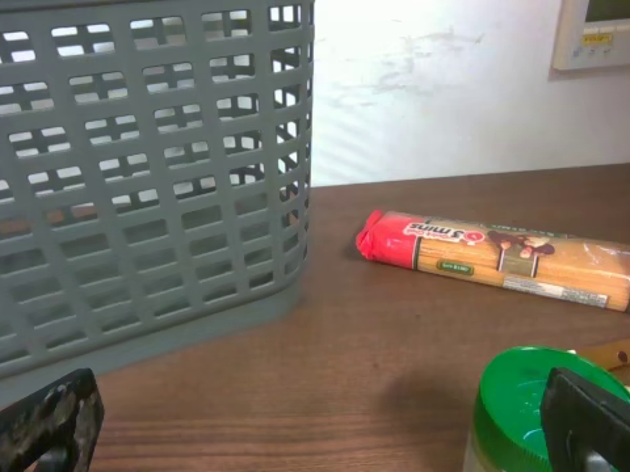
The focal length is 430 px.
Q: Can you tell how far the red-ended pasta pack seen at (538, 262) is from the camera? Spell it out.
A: thirty-seven centimetres
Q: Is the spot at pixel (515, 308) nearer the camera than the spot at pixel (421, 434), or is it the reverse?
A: the spot at pixel (421, 434)
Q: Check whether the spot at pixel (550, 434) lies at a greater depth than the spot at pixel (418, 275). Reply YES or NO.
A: NO
